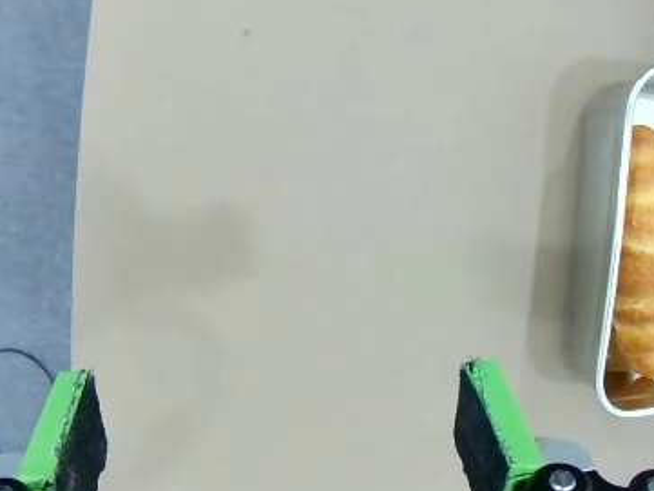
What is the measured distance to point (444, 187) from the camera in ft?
1.121

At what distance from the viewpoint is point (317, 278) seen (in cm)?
33.9

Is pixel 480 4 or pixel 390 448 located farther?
pixel 390 448

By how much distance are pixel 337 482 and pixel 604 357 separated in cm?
16.5

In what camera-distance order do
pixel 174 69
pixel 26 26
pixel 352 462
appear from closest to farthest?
pixel 174 69, pixel 352 462, pixel 26 26

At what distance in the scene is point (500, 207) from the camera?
1.147 feet

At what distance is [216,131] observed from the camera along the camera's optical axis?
31.6 centimetres

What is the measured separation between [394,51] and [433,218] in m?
0.089

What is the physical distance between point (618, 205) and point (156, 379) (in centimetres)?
25.3

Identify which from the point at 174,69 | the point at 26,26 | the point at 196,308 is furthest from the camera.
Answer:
the point at 26,26

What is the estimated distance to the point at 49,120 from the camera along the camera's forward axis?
1.128m

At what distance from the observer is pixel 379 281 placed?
0.346 m

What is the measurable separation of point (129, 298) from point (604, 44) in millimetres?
296

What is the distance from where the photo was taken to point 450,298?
355 millimetres

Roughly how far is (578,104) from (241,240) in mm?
200

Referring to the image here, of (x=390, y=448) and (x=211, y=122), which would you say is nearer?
(x=211, y=122)

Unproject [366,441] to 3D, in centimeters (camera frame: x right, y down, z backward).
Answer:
(2.3, 11.2, -36.4)

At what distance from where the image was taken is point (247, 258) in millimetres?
331

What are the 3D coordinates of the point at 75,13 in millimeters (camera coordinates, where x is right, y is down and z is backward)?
(-463, -425, -1099)

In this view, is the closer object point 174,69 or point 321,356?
point 174,69

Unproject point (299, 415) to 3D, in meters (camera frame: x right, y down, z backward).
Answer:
(-0.014, 0.094, -0.353)

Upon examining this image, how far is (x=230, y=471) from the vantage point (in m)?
0.353

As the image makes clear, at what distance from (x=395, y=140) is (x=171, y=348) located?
0.158 m
